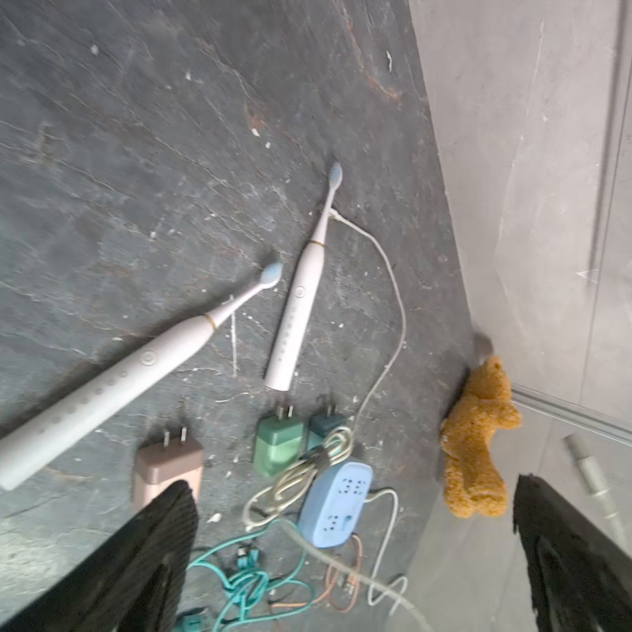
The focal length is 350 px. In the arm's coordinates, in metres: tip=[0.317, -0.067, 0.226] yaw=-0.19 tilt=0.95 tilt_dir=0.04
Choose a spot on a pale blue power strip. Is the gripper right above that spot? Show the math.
Pale blue power strip: pixel (335, 499)
Where the gripper would land: (78, 329)
Offset right in the picture ~ 0.200 m
Offset up in the picture ~ -0.256 m
Picture right, in the arm's axes = (cos(yaw), sin(yaw)) = (cos(-0.19), sin(-0.19)) = (0.982, -0.189)
Picture up, in the arm's axes = (-sin(yaw), cos(yaw)) = (0.189, 0.982)
Move = offset right * picture right + offset up * picture up = 0.200 * (0.982, -0.189) + (-0.256) * (0.189, 0.982) = (0.148, -0.289) m
Goal = tip + move = (0.317, -0.067) + (0.148, -0.289) = (0.465, -0.356) m
Length of the move = sqrt(0.148**2 + (-0.289)**2) = 0.325 m
Lined up (within 0.02 m)? 0.325 >= 0.02, so no
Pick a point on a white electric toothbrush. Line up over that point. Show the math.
White electric toothbrush: pixel (12, 459)
Where the gripper would land: (78, 329)
Offset right in the picture ~ -0.044 m
Offset up in the picture ~ -0.052 m
Picture right, in the arm's axes = (cos(yaw), sin(yaw)) = (cos(-0.19), sin(-0.19)) = (0.982, -0.189)
Picture up, in the arm's axes = (-sin(yaw), cos(yaw)) = (0.189, 0.982)
Move = offset right * picture right + offset up * picture up = -0.044 * (0.982, -0.189) + (-0.052) * (0.189, 0.982) = (-0.053, -0.043) m
Goal = tip + move = (0.317, -0.067) + (-0.053, -0.043) = (0.264, -0.110) m
Length of the move = sqrt((-0.053)**2 + (-0.043)**2) = 0.068 m
Lined up already (within 0.02 m)? 0.068 >= 0.02, so no
